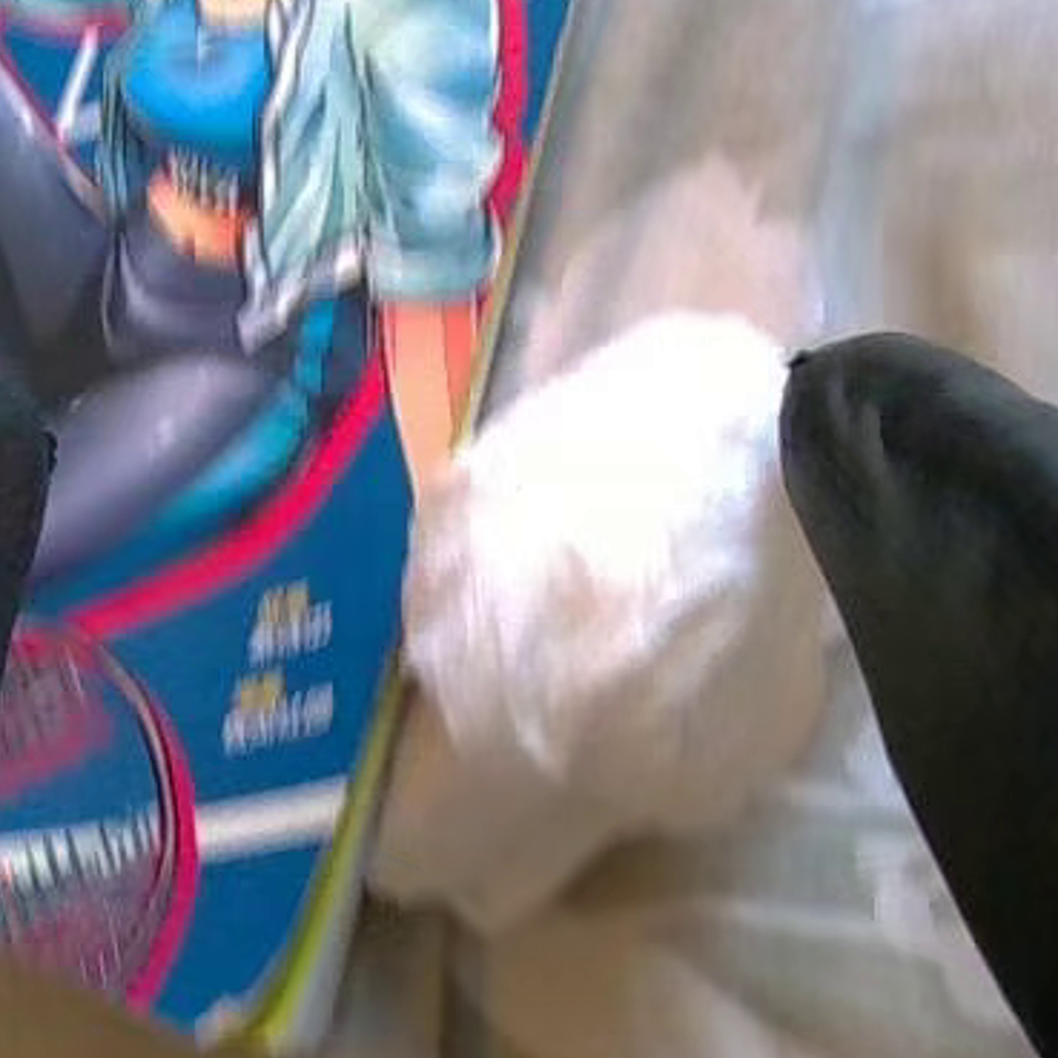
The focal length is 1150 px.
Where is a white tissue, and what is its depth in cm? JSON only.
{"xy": [612, 586], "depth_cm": 10.7}
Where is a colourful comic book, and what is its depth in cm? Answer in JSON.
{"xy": [147, 130], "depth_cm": 17.0}
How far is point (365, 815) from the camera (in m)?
0.127
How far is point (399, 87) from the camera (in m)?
0.161
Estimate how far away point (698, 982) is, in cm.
13.6
